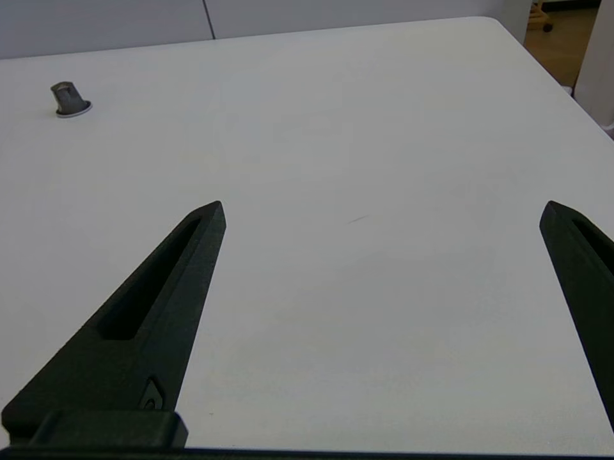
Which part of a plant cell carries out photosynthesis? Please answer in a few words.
The chloroplast
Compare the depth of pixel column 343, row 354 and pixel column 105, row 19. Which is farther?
pixel column 105, row 19
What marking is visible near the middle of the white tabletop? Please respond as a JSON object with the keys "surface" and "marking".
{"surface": "white tabletop", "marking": "faint short line"}
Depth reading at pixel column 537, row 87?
16.9 in
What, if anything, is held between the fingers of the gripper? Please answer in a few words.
Nothing at all
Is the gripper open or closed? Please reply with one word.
Open
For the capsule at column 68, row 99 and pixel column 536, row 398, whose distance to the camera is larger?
the capsule at column 68, row 99
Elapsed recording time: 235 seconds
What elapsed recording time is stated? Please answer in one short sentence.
The elapsed recording time is 235 seconds.
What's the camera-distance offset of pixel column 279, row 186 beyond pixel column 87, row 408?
11.6 in
